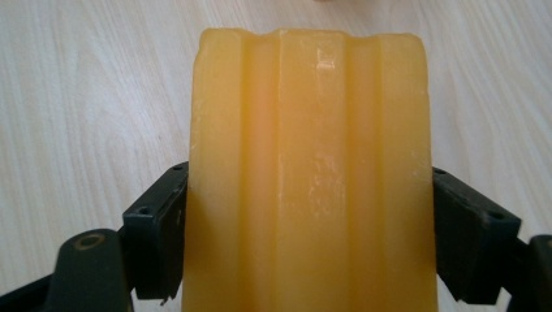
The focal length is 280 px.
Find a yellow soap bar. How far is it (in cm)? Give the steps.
Location: (309, 213)
Opposite edges: (190, 170), (430, 170)
Size in the image = 430 − 190 = 240 px
Physical size ≈ 6.6 cm
Distance from the camera = focal length × physical size / size in the image = 280 × 6.6 / 240 = 7.7 cm
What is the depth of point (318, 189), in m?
0.074
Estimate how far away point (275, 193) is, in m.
0.074
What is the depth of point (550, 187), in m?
0.157
